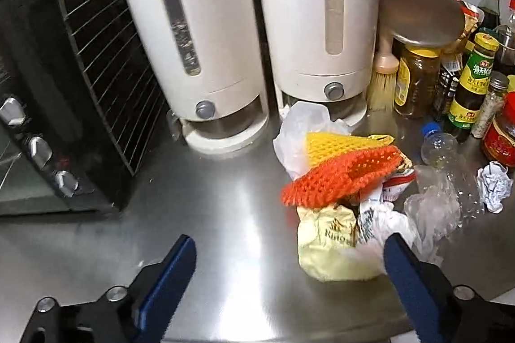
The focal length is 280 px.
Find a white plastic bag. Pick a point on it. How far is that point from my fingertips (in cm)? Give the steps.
Where the fingertips would meet: pixel (290, 236), depth ≈ 13.1 cm
White plastic bag: pixel (307, 117), depth ≈ 34.4 cm
Ahead = object depth - fingertip depth = 34.4 - 13.1 = 21.3 cm
Right of the fingertips ≈ 2.1 cm
Down from the fingertips ≈ -9.4 cm
Straight-line distance = sqrt(ahead^2 + right^2 + down^2) = sqrt(21.3^2 + 2.1^2 + (-9.4)^2) = 23.4 cm
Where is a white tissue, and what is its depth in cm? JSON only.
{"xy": [493, 182], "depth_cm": 30.0}
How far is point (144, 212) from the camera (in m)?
0.364
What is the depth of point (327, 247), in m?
0.263
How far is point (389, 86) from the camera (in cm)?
43.3
